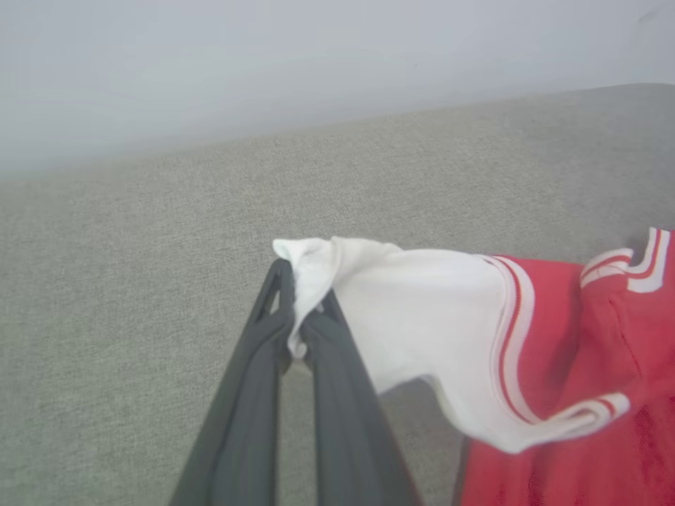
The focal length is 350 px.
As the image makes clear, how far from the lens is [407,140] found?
0.333 m

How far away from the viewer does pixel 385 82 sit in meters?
0.500

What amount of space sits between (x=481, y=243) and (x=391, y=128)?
0.522ft

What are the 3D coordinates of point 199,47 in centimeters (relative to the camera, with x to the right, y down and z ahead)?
(-15.9, -23.8, 37.5)

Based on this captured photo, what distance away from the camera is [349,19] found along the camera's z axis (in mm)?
410

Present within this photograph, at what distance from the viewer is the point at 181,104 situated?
0.419m

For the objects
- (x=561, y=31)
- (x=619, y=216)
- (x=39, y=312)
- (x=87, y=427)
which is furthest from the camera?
(x=561, y=31)

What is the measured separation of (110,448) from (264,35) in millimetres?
423

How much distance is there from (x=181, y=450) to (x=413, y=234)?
0.638ft

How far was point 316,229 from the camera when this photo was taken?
0.822ft

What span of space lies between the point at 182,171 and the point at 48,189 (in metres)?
0.120

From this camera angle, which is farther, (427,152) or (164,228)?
(427,152)

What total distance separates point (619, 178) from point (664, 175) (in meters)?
0.054

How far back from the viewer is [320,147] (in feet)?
1.044

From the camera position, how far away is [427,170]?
302 mm

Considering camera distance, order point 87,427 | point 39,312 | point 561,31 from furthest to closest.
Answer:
point 561,31 → point 39,312 → point 87,427

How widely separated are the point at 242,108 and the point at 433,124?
0.256 m

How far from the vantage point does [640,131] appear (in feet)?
1.207

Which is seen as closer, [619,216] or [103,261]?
[103,261]

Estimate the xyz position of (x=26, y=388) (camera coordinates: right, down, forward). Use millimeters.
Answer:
(-173, 76, 175)

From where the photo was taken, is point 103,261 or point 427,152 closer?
point 103,261

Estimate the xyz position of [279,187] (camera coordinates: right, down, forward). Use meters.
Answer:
(-0.048, -0.054, 0.280)

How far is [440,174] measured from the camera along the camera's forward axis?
0.979 feet
